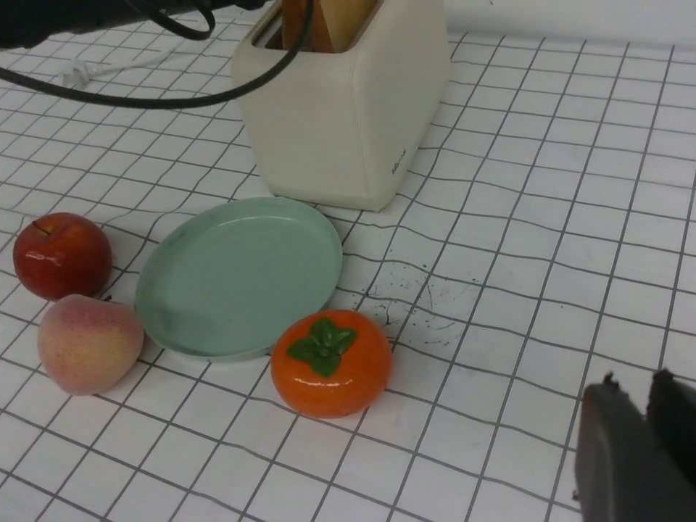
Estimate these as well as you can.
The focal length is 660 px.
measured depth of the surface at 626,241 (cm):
55.7
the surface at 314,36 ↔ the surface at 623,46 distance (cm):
41.1
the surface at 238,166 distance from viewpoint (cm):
72.9
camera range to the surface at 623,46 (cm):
74.8
